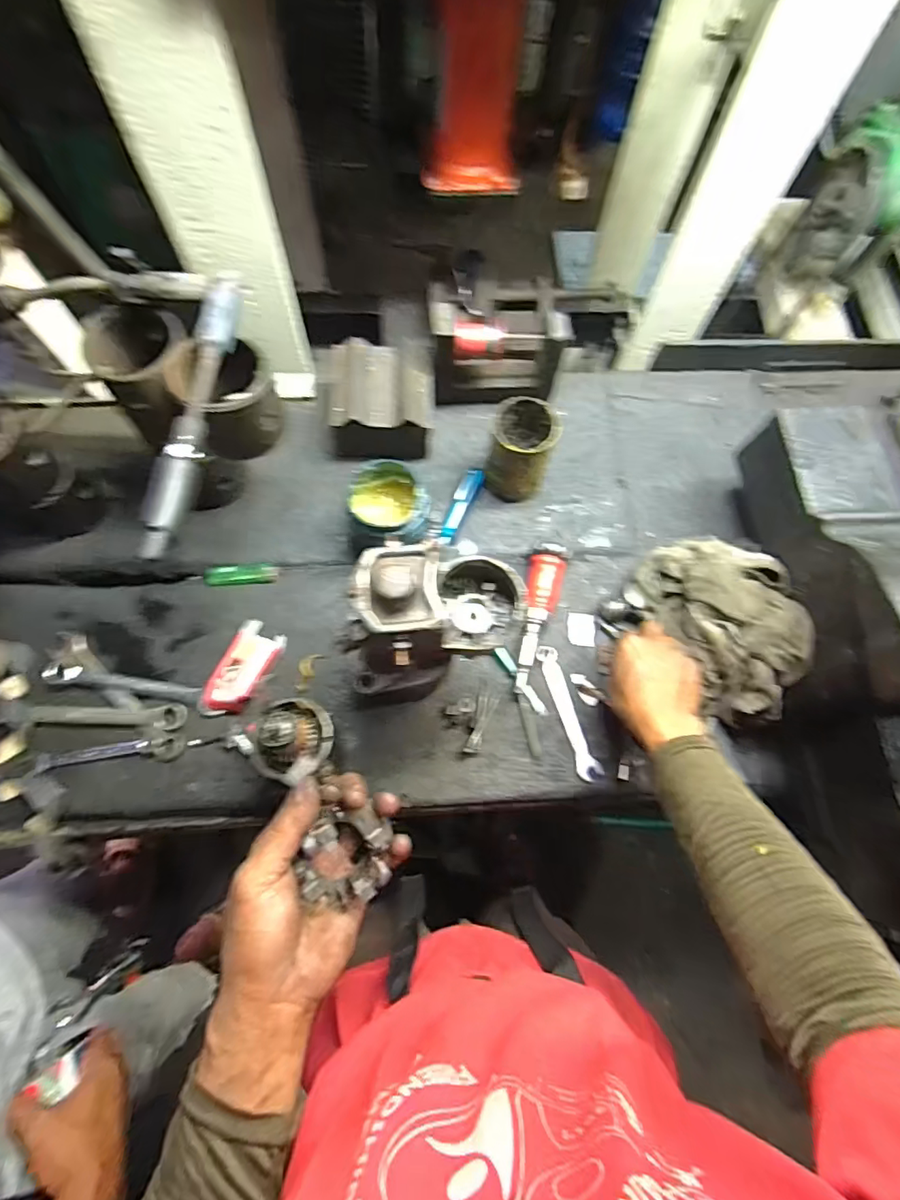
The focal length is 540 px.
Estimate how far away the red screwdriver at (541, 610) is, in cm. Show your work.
Opposite edges: (544, 545), (525, 696)
Real size across the line of sight ≈ 18.0 cm
Apparent size = √((544 - 525)² + (696 - 545)²) = 152 px
Distance from the camera = focal length × real size / apparent size = 540 × 18.0 / 152 = 63.9 cm
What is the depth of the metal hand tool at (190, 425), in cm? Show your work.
Opposite edges: (230, 277), (153, 560)
Real size across the line of sight ≈ 24.8 cm
Apparent size = √((230 - 153)² + (560 - 277)²) = 293 px
Distance from the camera = focal length × real size / apparent size = 540 × 24.8 / 293 = 45.7 cm
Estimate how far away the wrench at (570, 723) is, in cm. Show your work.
Opposite edges: (540, 646), (594, 783)
Real size across the line of sight ≈ 16.9 cm
Apparent size = √((594 - 540)² + (783 - 646)²) = 147 px
Distance from the camera = focal length × real size / apparent size = 540 × 16.9 / 147 = 62.1 cm
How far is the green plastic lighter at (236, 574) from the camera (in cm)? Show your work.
Opposite edges: (203, 577), (278, 573)
Real size across the line of sight ≈ 9.3 cm
Apparent size = √((278 - 203)² + (577 - 573)²) = 75 px
Distance from the camera = focal length × real size / apparent size = 540 × 9.3 / 75 = 67.0 cm
